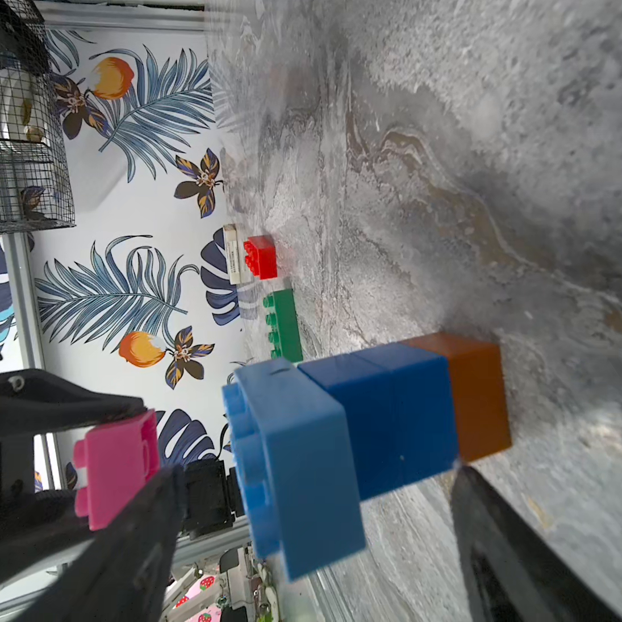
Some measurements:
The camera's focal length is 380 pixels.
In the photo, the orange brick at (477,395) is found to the right of the gripper.
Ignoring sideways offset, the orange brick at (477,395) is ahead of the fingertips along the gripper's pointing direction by 1.1 in.
